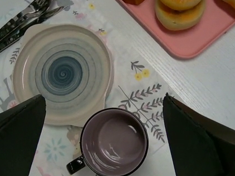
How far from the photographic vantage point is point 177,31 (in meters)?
0.387

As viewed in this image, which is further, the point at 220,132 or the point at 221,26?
the point at 221,26

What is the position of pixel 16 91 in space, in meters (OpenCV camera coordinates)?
(-0.184, 0.007, 0.394)

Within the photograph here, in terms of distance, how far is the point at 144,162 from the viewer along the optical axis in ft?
1.164

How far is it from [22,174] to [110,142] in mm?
257

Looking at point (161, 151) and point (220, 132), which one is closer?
point (220, 132)

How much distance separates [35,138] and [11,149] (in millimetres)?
32

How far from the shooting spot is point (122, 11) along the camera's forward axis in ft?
1.353

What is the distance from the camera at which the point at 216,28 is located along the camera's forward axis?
37.7 cm

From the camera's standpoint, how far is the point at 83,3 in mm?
426

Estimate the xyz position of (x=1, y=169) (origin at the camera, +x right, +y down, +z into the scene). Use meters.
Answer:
(-0.047, 0.033, 0.088)

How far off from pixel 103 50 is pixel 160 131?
17.0 cm

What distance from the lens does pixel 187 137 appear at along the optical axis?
0.109m

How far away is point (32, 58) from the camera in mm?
409

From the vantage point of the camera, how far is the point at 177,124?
0.405ft

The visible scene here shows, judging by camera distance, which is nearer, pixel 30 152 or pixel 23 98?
pixel 30 152

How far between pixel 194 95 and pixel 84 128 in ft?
0.626

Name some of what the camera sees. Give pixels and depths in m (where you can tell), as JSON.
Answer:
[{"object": "patterned placemat", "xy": [141, 98], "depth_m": 0.375}, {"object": "paler ring", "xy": [180, 16]}, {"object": "ringed plate", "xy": [63, 74], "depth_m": 0.394}, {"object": "purple mug", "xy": [114, 142], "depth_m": 0.360}]
